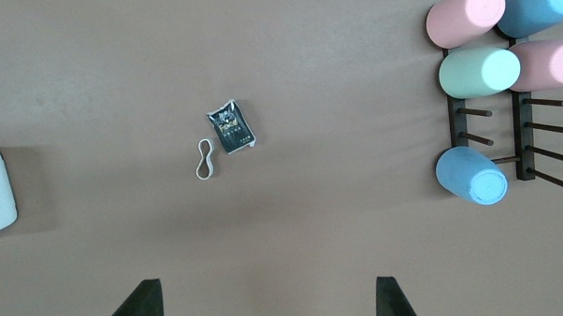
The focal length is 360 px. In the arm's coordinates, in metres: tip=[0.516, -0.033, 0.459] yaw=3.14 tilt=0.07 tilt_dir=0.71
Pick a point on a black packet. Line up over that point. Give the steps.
Black packet: pixel (232, 130)
Going straight down, the gripper lands at: (298, 144)
Gap right in the picture ≈ -0.107 m
Gap up in the picture ≈ 0.029 m
Picture right, in the arm's axes = (cos(yaw), sin(yaw)) = (cos(3.14), sin(3.14)) = (-1.000, 0.002)
Picture up, in the arm's axes = (-sin(yaw), cos(yaw)) = (-0.002, -1.000)
Move = gap right × picture right + gap up × picture up = -0.107 × (-1.000, 0.002) + 0.029 × (-0.002, -1.000) = (0.107, -0.029) m
New position = tip + move = (0.516, -0.033) + (0.107, -0.029) = (0.623, -0.062) m
Distance to move = √(0.107² + (-0.029)²) = 0.111 m
Lined up to begin with (within 0.02 m)? 0.111 ≥ 0.02, so no
